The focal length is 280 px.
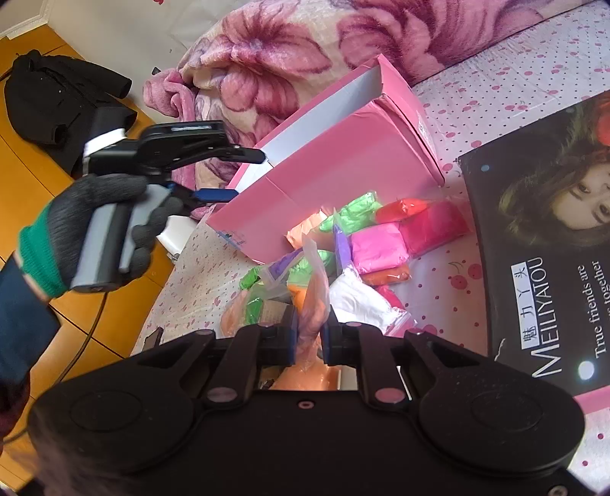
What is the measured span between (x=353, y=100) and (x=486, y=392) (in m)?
0.417

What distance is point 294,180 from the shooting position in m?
0.278

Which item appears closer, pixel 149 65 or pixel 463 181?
pixel 463 181

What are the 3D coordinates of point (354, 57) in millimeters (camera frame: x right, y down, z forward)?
(87, -342, 424)

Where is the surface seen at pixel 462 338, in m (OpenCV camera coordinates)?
(0.092, 0.054, 0.143)

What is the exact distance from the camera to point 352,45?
410 mm

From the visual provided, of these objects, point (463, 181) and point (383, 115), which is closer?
point (383, 115)

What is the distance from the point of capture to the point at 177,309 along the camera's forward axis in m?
0.566

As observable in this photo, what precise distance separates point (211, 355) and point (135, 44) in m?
1.767

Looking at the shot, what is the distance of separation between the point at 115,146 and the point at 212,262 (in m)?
0.424

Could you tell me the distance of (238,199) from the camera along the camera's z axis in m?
0.315

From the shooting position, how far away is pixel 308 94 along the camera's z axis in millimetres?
529

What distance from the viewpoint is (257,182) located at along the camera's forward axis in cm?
28.9

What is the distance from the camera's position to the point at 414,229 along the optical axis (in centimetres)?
21.2

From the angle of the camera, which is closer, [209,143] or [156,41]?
[209,143]

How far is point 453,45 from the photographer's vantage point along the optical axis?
35.2 centimetres

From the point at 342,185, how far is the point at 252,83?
1.573 ft

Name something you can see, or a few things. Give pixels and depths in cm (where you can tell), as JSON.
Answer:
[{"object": "dark book", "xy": [545, 237], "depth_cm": 10.7}, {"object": "black coat", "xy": [57, 111]}, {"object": "orange clay bag", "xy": [314, 305], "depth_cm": 12.2}, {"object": "box", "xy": [336, 168], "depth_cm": 25.6}]
